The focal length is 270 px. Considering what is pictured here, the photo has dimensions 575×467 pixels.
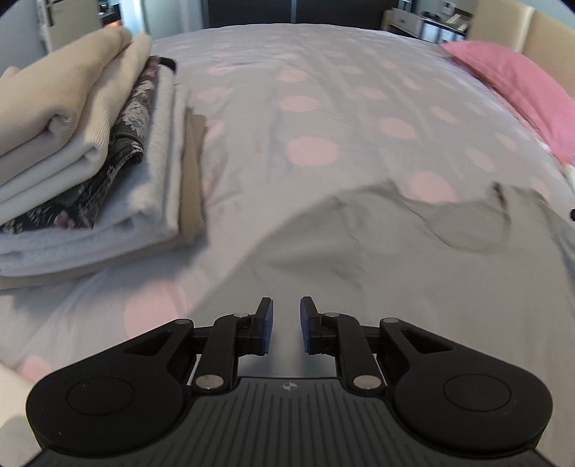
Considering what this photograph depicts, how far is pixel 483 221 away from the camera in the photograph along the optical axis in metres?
0.290

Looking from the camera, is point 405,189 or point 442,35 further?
point 442,35

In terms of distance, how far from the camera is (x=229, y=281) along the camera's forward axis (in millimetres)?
232

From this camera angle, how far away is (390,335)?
0.083m

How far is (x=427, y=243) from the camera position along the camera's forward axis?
265 mm

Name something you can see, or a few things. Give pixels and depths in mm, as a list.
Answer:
- grey T-shirt (395, 259): 252 mm
- dotted bedspread (323, 107): 419 mm

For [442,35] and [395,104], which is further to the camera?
[442,35]

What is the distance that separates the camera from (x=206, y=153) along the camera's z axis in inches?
13.12

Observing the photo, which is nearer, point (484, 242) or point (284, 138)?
point (484, 242)

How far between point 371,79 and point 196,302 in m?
0.591

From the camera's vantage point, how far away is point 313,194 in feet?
0.975

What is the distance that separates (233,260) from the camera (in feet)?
0.800

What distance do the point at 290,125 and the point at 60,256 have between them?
34.6 cm

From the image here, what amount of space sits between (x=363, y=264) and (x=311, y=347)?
0.533 feet

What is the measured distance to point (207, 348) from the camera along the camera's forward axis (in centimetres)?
7.7

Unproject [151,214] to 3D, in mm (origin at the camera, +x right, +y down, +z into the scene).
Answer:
(-99, -19, 173)

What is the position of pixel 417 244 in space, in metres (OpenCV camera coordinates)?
(0.138, 0.004, 0.264)

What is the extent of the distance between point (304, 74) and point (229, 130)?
27.4 cm
